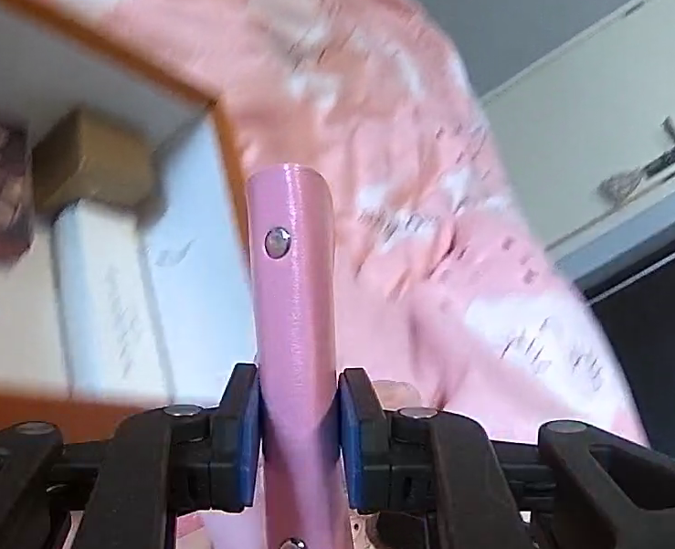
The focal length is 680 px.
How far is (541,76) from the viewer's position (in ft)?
8.707

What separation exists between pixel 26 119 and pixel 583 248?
7.232 ft

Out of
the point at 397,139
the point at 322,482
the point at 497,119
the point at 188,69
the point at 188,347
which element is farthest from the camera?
the point at 497,119

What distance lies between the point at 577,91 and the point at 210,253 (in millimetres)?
2449

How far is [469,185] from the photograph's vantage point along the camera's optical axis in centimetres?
112.9

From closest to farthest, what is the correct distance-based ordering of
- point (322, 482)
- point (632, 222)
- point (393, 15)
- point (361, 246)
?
point (322, 482) → point (361, 246) → point (393, 15) → point (632, 222)

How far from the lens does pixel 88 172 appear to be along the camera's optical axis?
37.1 cm

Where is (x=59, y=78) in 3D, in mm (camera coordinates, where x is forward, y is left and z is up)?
(353, 157, 109)

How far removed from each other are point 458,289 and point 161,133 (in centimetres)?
38.0

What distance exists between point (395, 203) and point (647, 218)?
1.644m

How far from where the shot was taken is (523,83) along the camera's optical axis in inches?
106.41

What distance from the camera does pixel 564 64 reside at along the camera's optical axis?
8.524 feet

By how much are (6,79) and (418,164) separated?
29.25 inches

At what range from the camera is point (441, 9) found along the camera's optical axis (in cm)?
239.8

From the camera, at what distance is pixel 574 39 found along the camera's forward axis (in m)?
2.601

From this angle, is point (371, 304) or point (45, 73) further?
point (371, 304)

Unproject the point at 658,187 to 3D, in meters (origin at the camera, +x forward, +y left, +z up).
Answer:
(2.182, -1.116, 0.284)

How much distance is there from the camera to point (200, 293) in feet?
1.316

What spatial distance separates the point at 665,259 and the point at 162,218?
2154 mm

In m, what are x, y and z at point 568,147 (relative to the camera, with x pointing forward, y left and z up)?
(2.471, -0.882, 0.471)

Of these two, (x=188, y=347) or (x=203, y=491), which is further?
(x=188, y=347)

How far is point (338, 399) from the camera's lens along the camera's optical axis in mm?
132

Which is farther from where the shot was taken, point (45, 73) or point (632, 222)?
point (632, 222)
